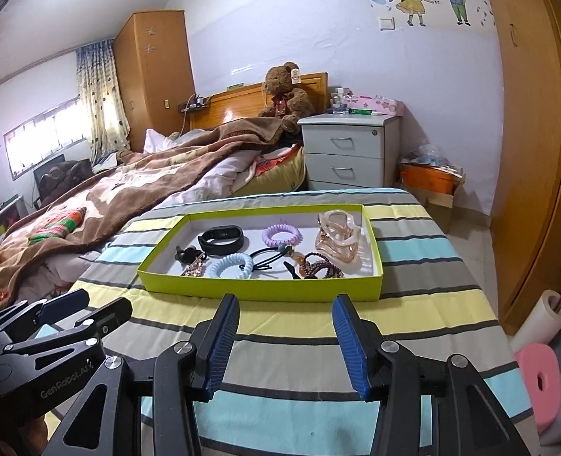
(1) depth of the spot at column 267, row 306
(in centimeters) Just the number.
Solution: 23.4
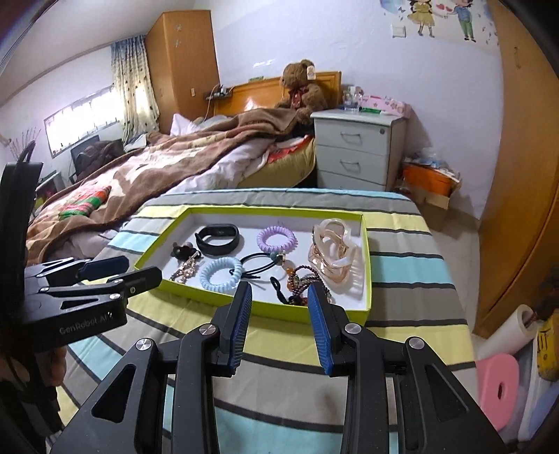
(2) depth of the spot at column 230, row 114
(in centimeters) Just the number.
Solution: 187.9
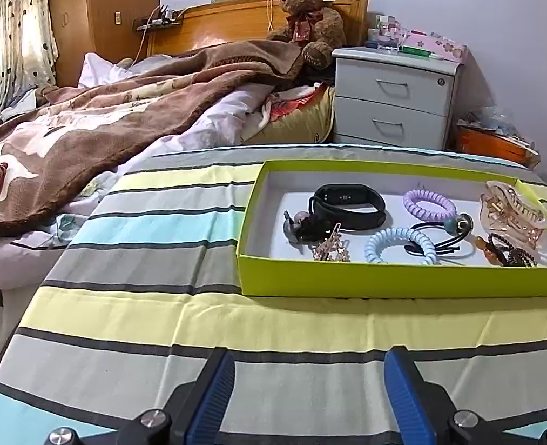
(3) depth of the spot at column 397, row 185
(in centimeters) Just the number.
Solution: 31.9
